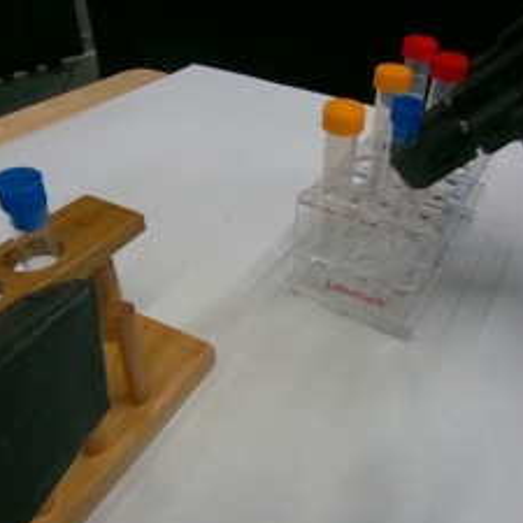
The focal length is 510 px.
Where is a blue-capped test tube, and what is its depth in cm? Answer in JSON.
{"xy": [19, 187], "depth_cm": 17.3}
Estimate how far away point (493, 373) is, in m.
0.279
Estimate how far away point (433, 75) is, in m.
0.325
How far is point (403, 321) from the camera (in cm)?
29.6
